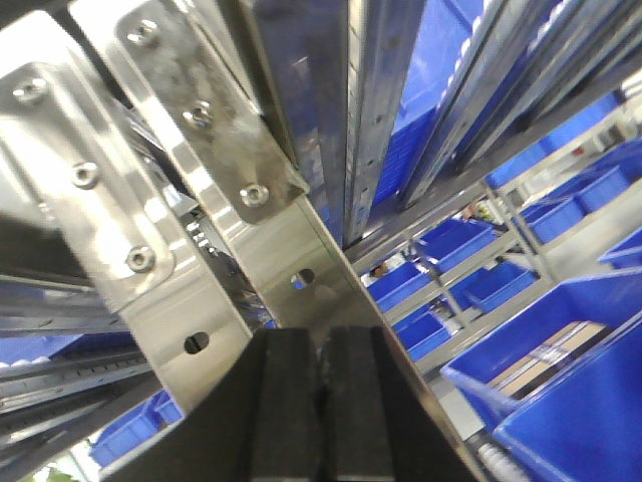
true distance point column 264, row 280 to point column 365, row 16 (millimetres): 140
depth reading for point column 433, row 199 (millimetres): 1051
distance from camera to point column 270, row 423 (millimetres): 83
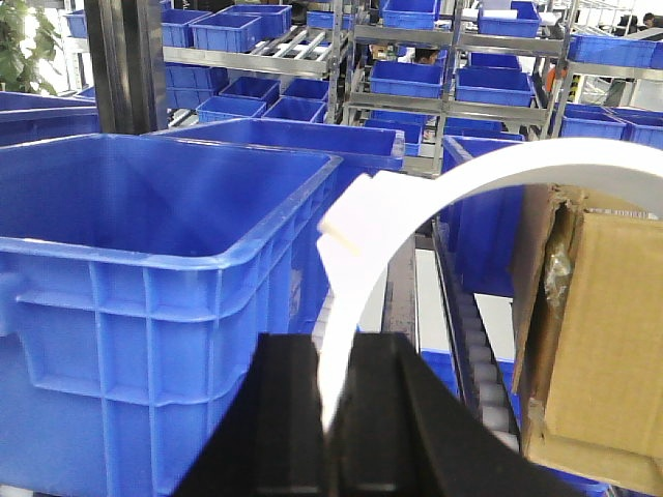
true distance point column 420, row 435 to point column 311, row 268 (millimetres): 486
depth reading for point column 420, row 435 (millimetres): 80
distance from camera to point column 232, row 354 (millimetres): 304
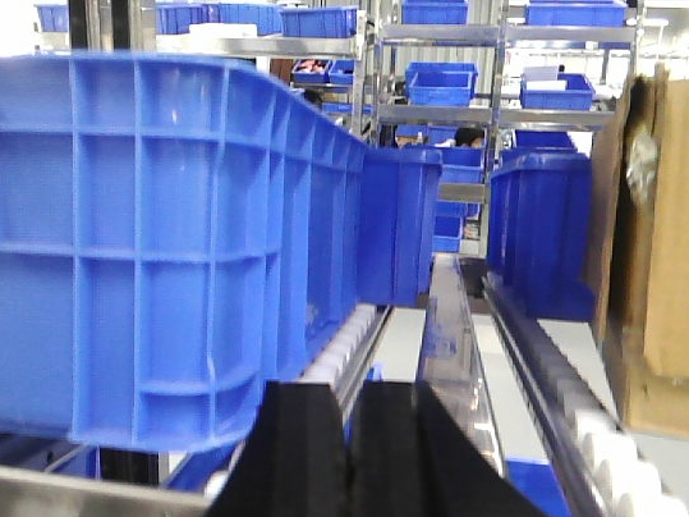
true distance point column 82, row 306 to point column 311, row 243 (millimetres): 215
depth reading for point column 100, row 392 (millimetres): 290
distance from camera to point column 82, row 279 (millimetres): 275
